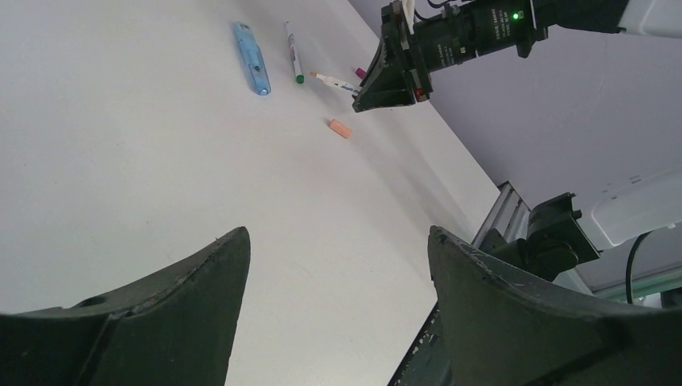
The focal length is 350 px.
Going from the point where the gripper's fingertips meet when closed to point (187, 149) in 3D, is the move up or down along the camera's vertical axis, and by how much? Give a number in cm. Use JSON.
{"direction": "up", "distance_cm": 5.8}

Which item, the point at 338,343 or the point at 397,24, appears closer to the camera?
the point at 338,343

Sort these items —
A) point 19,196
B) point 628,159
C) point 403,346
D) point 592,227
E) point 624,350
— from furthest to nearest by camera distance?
1. point 628,159
2. point 592,227
3. point 403,346
4. point 19,196
5. point 624,350

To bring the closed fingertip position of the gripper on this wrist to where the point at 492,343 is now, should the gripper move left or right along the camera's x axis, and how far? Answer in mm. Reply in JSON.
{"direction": "right", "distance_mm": 39}

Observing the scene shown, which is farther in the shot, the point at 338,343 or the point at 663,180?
the point at 663,180

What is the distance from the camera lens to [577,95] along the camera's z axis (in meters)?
0.632

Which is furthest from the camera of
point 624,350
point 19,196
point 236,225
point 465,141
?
point 465,141

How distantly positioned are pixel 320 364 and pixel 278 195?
16.1cm

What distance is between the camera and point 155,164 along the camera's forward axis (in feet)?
0.938

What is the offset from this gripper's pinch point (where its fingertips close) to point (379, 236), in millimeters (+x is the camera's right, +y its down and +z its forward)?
(45, 33, 259)

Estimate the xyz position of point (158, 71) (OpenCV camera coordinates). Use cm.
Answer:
(-18.1, -12.0, 33.6)

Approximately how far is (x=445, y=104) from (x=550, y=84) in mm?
200

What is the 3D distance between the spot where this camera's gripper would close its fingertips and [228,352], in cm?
6.1

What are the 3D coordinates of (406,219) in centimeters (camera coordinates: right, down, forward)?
(8.5, 3.3, 45.9)

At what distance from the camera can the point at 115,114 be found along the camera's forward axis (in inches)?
11.27

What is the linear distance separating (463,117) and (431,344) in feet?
1.747

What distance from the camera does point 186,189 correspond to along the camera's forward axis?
11.47 inches

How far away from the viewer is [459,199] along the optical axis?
582 mm

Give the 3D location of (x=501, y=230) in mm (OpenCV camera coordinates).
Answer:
(279, 64, 606)

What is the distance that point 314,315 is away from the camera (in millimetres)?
303

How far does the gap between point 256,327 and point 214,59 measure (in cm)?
29.9

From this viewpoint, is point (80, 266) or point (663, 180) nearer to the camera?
point (80, 266)

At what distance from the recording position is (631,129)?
1.996 ft

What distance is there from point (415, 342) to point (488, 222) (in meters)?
0.317

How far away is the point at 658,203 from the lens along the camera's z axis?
35.7 centimetres

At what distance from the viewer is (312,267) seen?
32.8 cm

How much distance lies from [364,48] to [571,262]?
19.58 inches
